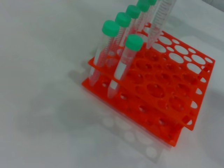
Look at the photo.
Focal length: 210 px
the spot at pixel (66, 126) compared to the spot at pixel (153, 11), nearer ... spot at pixel (66, 126)
measured depth of the rack near (140, 88) (mm) ... 301
the spot at pixel (194, 25) z distance from camera (mm) ... 630
the spot at pixel (177, 110) camera depth (mm) ... 317
greater camera distance (the spot at pixel (136, 138), the spot at pixel (114, 8)) ... spot at pixel (114, 8)
range to the spot at pixel (189, 64) (mm) ... 441
